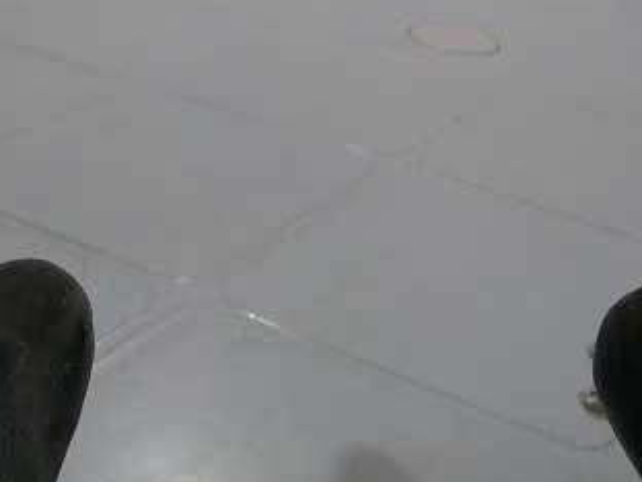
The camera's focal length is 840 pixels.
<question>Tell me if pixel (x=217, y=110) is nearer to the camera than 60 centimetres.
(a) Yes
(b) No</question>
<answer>(a)</answer>
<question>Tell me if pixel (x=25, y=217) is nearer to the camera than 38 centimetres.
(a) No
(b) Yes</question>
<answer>(b)</answer>
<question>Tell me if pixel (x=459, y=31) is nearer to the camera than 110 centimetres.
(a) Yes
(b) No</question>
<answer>(a)</answer>
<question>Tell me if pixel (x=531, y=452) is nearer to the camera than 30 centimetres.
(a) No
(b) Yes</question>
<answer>(b)</answer>
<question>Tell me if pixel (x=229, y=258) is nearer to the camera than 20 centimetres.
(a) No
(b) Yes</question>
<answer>(a)</answer>
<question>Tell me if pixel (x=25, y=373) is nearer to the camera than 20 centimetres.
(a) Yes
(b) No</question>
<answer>(a)</answer>
